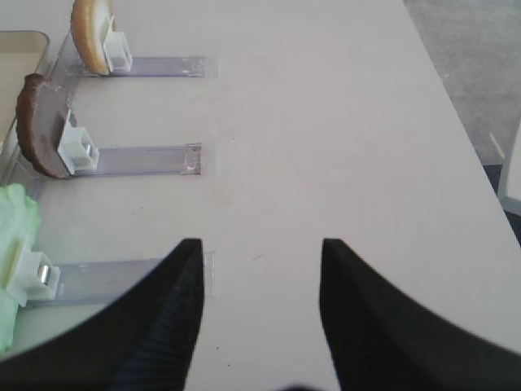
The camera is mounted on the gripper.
Distance from the claw tips to the lettuce leaf at (12, 253) is estimated at 0.241 m.
Measured along the approach axis, the fingertips are short of the meat patty at (41, 125) by 0.217 m.
The left/right gap between the gripper fingers and the meat patty at (41, 125) measures 0.179 m to the left.
